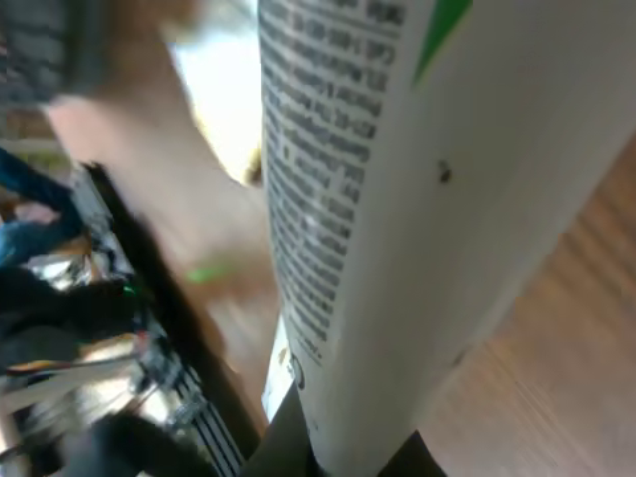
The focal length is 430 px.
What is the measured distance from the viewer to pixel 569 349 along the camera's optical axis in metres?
0.200

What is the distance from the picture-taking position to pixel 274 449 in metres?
0.062

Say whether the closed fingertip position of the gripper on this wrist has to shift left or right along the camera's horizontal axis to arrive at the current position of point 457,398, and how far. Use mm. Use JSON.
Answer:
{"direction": "right", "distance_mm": 77}

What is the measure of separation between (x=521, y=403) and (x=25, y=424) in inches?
63.84

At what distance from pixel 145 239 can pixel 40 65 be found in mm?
218

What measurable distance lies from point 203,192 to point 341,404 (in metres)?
0.361

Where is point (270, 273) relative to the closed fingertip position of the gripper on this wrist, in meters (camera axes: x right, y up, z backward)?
(-0.042, 0.006, -0.256)

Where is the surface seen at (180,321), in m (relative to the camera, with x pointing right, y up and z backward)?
(-0.142, -0.086, -0.456)

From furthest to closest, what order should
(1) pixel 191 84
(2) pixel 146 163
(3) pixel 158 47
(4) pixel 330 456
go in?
(2) pixel 146 163
(3) pixel 158 47
(1) pixel 191 84
(4) pixel 330 456

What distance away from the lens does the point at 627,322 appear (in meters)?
0.181

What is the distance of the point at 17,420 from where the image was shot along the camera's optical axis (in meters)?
1.379

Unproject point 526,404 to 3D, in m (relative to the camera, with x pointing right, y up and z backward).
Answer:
(0.109, -0.087, -0.218)

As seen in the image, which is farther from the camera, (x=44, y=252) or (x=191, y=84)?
(x=44, y=252)

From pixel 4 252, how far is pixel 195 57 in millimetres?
1569

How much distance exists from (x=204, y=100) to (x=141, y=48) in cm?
18.6

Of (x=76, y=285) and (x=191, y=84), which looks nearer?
(x=191, y=84)

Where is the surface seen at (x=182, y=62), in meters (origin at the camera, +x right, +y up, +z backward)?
(-0.099, 0.128, -0.318)

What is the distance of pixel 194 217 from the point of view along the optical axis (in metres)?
0.419

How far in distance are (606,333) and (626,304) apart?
17 millimetres

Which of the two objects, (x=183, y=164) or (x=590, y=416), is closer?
(x=590, y=416)

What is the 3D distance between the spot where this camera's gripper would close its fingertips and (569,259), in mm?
152

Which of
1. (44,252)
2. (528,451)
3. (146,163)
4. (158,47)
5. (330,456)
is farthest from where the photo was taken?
(44,252)

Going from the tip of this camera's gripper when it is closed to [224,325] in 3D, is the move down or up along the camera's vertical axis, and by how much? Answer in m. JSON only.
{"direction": "down", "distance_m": 0.047}

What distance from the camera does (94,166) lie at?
563mm

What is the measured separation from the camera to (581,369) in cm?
19.7

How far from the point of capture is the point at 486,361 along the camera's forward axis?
9.06 inches

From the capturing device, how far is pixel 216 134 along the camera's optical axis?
314 millimetres
